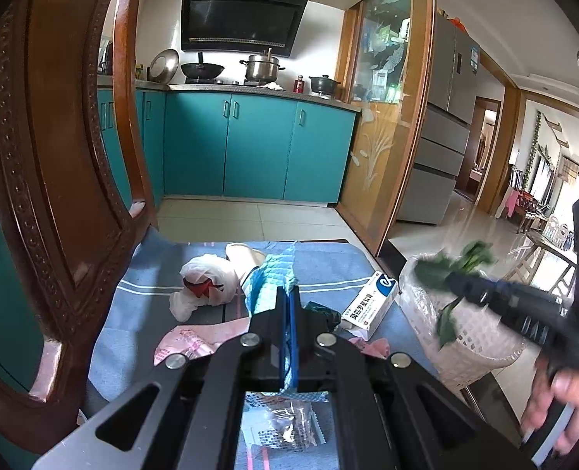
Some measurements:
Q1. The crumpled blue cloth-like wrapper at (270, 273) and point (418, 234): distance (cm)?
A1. 187.8 cm

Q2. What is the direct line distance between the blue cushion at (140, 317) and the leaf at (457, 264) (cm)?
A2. 35.9 cm

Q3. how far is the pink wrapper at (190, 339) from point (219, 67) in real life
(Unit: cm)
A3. 170.7 cm

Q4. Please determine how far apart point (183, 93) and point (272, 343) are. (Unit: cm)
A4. 155.5 cm

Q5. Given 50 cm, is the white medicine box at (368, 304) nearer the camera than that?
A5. yep

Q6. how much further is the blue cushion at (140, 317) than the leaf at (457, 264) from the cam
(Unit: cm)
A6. 10.4 cm

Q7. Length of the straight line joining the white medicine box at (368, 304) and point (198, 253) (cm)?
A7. 29.1 cm

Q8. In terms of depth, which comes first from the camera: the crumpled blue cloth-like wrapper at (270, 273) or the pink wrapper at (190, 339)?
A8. the crumpled blue cloth-like wrapper

